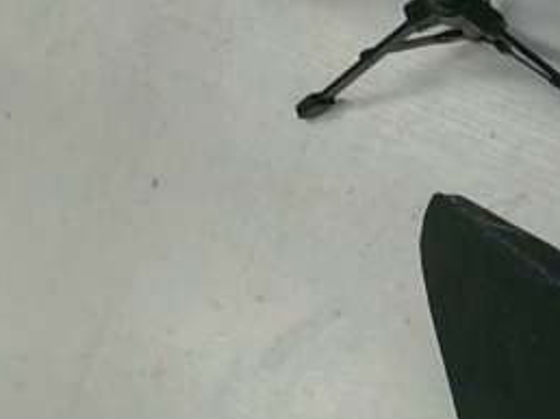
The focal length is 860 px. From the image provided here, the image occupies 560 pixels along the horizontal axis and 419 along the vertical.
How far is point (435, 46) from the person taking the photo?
450 millimetres

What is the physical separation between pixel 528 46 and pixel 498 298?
342 mm

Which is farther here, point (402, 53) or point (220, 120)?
point (220, 120)

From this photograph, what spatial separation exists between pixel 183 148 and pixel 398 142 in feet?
0.42

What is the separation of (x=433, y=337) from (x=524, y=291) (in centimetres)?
34.5

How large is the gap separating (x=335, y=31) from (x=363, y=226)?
0.11 m

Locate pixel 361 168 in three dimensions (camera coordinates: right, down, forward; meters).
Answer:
(0.043, -0.023, 0.463)

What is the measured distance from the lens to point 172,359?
50.0 cm

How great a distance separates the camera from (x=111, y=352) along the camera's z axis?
0.52 meters

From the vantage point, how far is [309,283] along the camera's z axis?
47.1 cm

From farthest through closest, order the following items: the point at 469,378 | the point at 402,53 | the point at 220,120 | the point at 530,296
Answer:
the point at 220,120 → the point at 402,53 → the point at 469,378 → the point at 530,296

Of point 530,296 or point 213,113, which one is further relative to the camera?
point 213,113

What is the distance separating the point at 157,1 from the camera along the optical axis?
514 millimetres

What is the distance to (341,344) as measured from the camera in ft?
1.52

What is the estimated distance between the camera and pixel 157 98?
0.51 m

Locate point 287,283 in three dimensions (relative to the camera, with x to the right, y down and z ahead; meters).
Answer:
(0.003, 0.039, 0.476)

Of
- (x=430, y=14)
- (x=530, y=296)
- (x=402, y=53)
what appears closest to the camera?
(x=530, y=296)

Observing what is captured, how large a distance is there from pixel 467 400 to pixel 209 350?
37.1cm

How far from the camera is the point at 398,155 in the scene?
1.495ft

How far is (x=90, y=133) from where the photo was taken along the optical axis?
52.9 centimetres

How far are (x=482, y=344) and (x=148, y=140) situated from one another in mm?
408

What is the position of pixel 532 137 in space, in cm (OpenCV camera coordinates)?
(12.3, -3.6, 43.1)

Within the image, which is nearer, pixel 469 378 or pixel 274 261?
pixel 469 378
